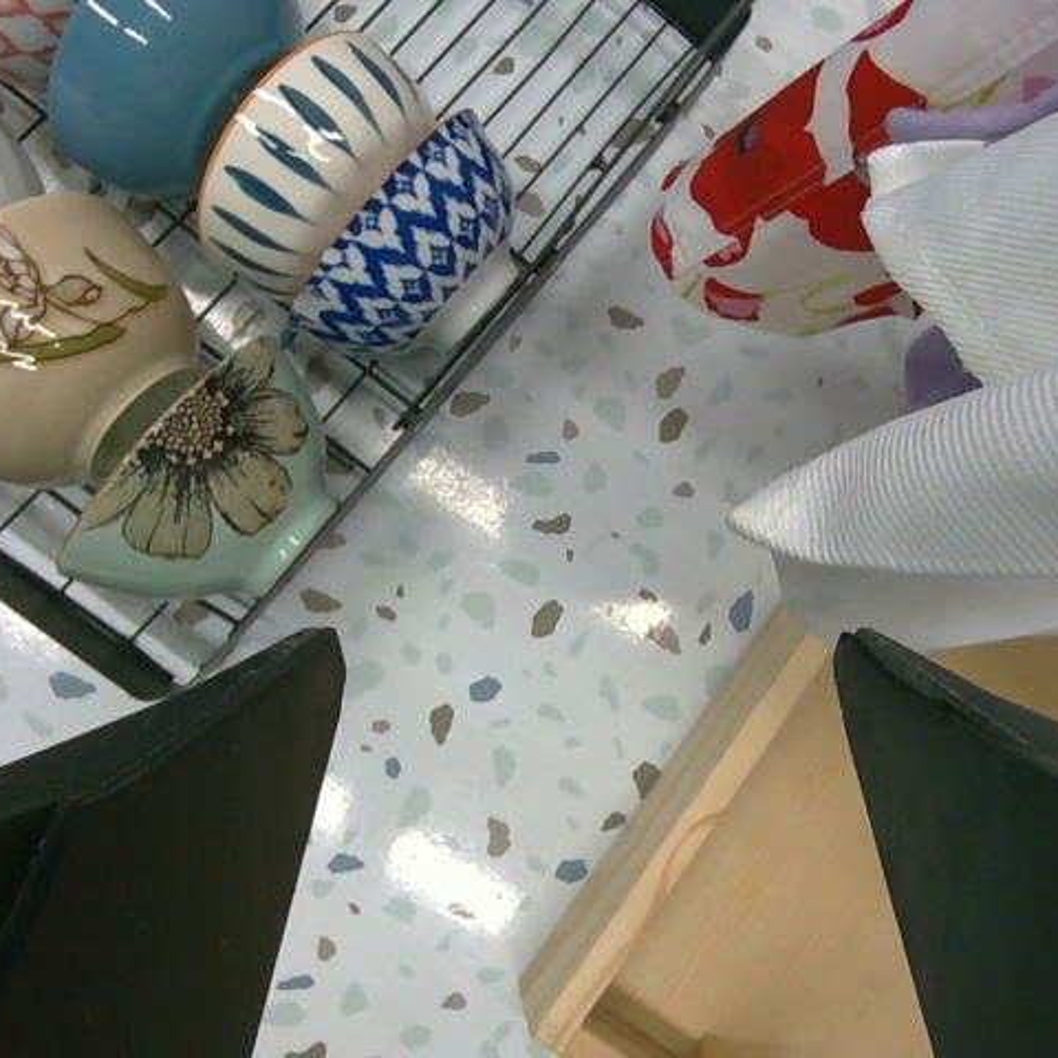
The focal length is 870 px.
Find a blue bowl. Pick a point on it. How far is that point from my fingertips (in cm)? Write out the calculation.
Where the fingertips would meet: pixel (584, 646), depth ~ 14.9 cm
Blue bowl: pixel (439, 214), depth ~ 31.7 cm
Ahead = object depth - fingertip depth = 31.7 - 14.9 = 16.8 cm
Right of the fingertips ~ -5.5 cm
Down from the fingertips ~ -13.8 cm
Total distance = sqrt(ahead**2 + right**2 + down**2) = sqrt(16.8**2 + (-5.5)**2 + (-13.8)**2) = 22.4 cm
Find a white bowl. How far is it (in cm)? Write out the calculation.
Pixel: (318, 137)
Edge pixels: (219, 258), (388, 55)
Span in pixels = sqrt((388 - 219)**2 + (258 - 55)**2) = 264 px
Real span ~ 10.1 cm
Distance from the camera = focal length * real span / span in pixels = 870 * 10.1 / 264 = 33.3 cm
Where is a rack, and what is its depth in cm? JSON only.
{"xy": [578, 87], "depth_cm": 44.8}
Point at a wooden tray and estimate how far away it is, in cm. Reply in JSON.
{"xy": [735, 935], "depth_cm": 43.9}
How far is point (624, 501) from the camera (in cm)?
44.4
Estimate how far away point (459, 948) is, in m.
0.416
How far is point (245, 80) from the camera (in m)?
0.325
